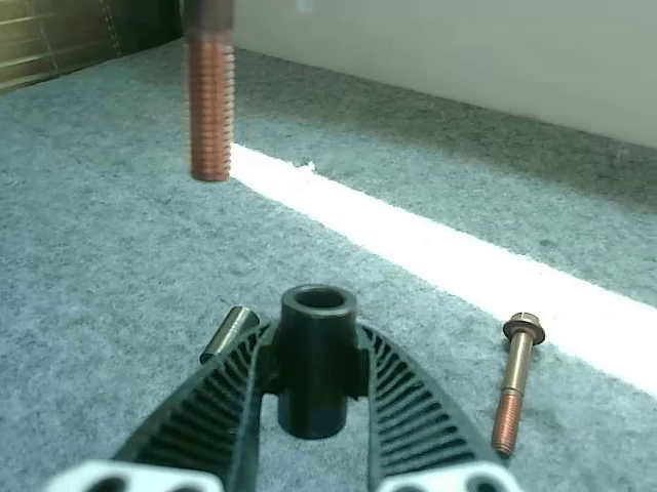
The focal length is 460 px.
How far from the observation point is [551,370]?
0.753 feet

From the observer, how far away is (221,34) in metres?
0.09

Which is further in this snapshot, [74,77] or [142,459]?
[74,77]

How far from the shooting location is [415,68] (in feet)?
1.62

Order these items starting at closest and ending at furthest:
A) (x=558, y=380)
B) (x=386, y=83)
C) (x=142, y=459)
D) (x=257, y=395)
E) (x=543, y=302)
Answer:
(x=142, y=459) < (x=257, y=395) < (x=558, y=380) < (x=543, y=302) < (x=386, y=83)

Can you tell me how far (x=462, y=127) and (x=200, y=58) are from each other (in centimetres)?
37.8

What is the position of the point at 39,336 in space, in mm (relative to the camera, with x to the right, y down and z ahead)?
(-168, 50, 259)

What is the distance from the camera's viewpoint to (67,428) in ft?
0.71

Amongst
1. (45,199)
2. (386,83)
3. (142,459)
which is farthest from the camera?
(386,83)

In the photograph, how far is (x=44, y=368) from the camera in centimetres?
24.3

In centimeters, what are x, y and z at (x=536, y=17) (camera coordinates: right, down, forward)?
(16.7, -19.5, 39.5)

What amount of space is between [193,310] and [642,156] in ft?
1.21

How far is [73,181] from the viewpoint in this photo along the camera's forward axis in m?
0.39

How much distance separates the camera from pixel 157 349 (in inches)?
9.82

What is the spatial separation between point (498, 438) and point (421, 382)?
12.4cm

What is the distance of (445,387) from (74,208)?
0.30 metres

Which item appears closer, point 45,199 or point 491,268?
point 491,268

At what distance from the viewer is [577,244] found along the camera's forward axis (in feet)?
0.99

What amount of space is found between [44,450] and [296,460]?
114 millimetres

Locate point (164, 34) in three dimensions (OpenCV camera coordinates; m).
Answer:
(-0.260, -0.316, 0.691)

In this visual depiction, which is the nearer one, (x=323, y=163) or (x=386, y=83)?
(x=323, y=163)

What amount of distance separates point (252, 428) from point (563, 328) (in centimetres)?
21.0

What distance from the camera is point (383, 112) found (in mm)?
466
